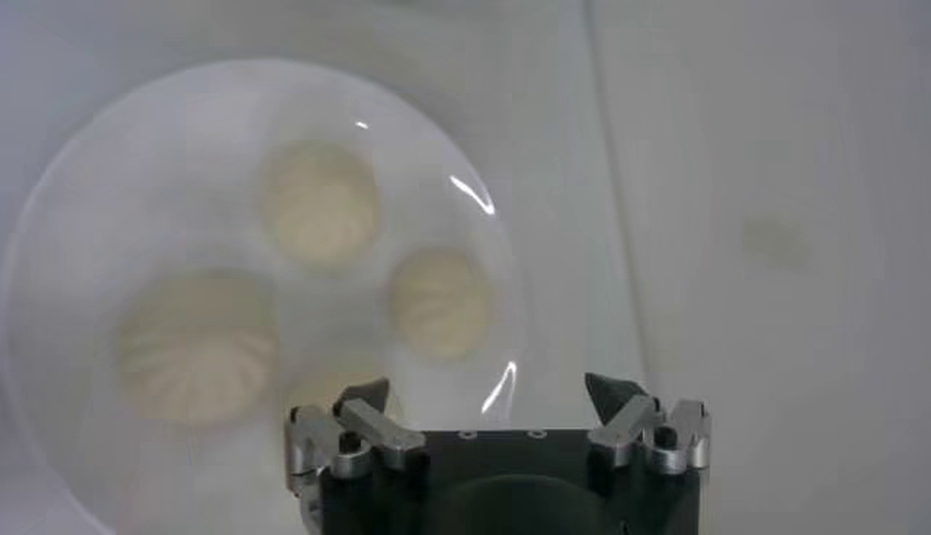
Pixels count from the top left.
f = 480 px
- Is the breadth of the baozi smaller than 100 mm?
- yes
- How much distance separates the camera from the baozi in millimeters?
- From the viewpoint of this photo, the baozi is 327 mm away.
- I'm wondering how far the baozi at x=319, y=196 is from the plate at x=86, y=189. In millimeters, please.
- The vector from the plate to the baozi has a length of 127 mm.
